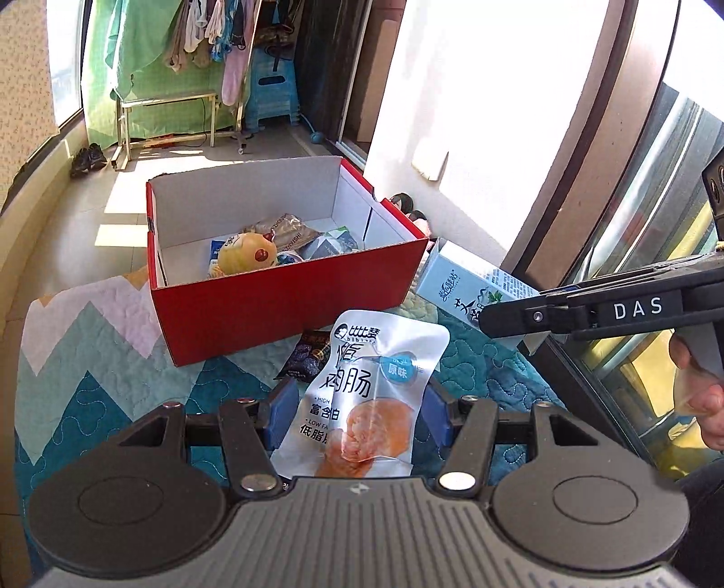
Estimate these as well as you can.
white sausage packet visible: YES.
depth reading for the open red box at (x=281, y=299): 305 millimetres.
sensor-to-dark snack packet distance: 306 millimetres.
